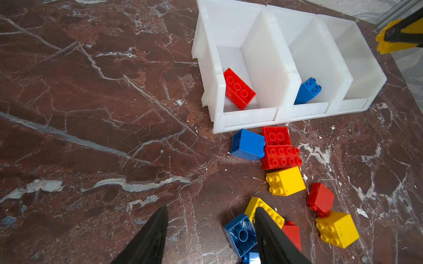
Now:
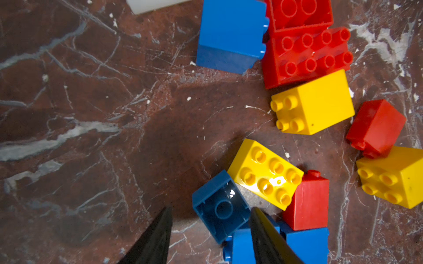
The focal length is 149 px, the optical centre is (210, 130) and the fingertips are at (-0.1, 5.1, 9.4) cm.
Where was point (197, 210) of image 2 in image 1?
[229, 233]
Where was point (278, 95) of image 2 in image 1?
[269, 174]
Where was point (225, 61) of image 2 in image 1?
[244, 154]
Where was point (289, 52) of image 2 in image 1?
[274, 155]
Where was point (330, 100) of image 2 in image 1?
[294, 180]
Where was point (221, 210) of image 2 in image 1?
[241, 236]
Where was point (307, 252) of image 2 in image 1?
out of view
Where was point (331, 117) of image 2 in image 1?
[295, 188]
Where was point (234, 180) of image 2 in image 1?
[249, 218]
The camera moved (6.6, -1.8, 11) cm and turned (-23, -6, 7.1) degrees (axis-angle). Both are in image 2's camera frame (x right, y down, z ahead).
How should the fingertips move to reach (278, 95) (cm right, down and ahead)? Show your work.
Match in image 1: (269, 174)
Lens distortion: small
Corrected for the turn = (269, 174) rotated by (23, 6, -7.1) degrees = (288, 105)
Disparity in x = 288 - 278 = 10 px
Pixels from centre = 288 - 210 = 78 px
Depth = (focal length * move right - pixels from centre * move ahead) / disparity = (149 * 6.6 - 78 * 11) / 10 = (983.4 - 858) / 10 = 125.4 / 10 = 12.5 cm
Right of the camera = (x - centre x) * depth / focal length = (278 - 210) * 12.5 / 149 = 5.7 cm
Down from the camera = (y - centre y) * depth / focal length = (95 - 130) * 12.5 / 149 = -2.9 cm
From the fingertips = (right, down, depth) - fingertips = (5.7, -2.9, 12.5) - (-0.1, 5.1, 9.4) = (5.8, -8.0, 3.1) cm
Would closing now pinch that exact spot? no
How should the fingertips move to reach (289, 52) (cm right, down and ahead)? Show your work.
Match in image 1: (274, 155)
Lens distortion: small, but non-square pixels can throw off triangulation
Depth by eye ≈ 11.1 cm
Right of the camera ≈ 5.9 cm
Down from the camera ≈ -5.5 cm
From the fingertips = (right, down, depth) - fingertips = (5.9, -5.5, 11.1) - (-0.1, 5.1, 9.4) = (6.0, -10.6, 1.7) cm
Would closing now pinch that exact spot? no
